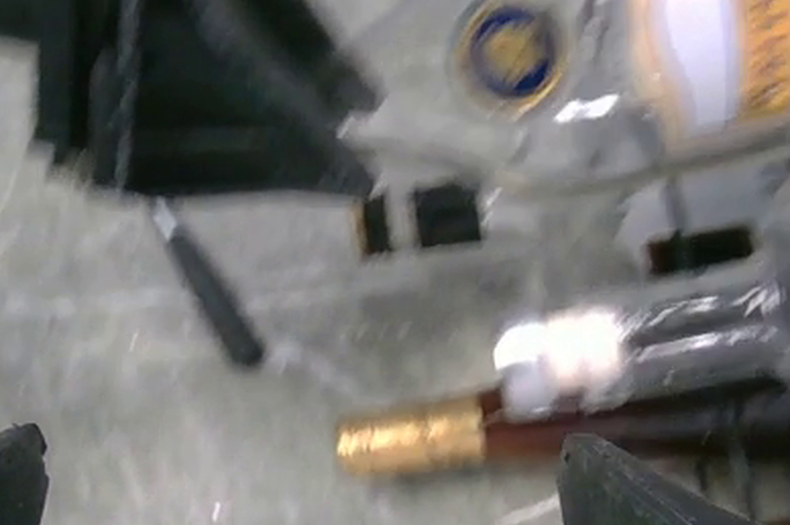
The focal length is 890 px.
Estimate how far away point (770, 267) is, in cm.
23.8
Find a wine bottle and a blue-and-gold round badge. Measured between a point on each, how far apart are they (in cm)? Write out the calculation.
Wine bottle: pixel (744, 418), depth ≈ 32.6 cm
Blue-and-gold round badge: pixel (510, 47), depth ≈ 23.7 cm
Gap across the image ≈ 15.0 cm
Depth gap = 32.6 - 23.7 = 8.9 cm
Distance = √(gap across the image² + depth gap²) = √(15.0² + 8.9²) = 17.4 cm
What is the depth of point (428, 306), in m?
0.43
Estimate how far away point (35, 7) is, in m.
0.22
